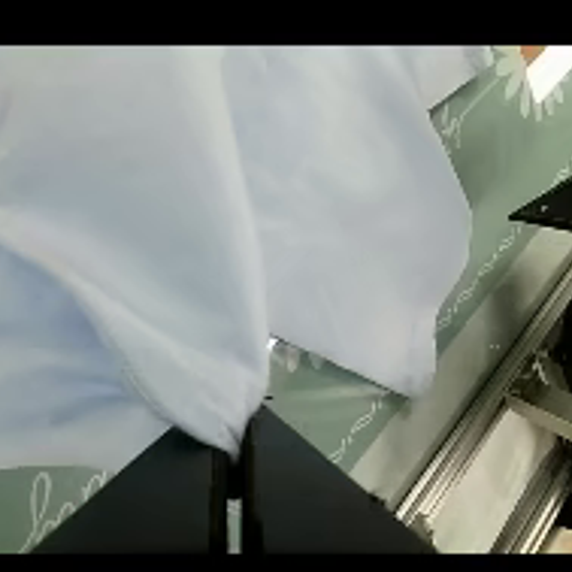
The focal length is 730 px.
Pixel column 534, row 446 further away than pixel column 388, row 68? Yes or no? Yes
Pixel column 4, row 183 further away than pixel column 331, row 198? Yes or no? No
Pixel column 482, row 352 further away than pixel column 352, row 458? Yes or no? Yes
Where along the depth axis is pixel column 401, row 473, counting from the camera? 20.0 in, roughly.
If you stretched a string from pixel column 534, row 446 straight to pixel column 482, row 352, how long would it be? They're about 4.2 in apart.
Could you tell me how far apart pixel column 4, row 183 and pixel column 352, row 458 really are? Around 11.1 in.
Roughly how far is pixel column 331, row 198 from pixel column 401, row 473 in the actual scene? 7.8 in
